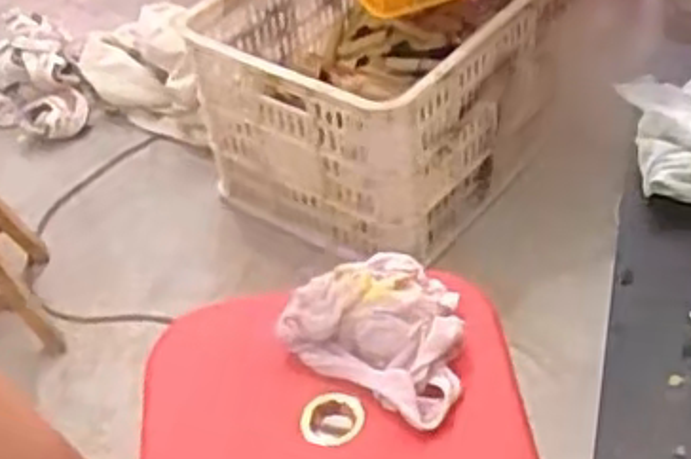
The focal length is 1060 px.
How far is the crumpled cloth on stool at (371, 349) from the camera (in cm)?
83.6
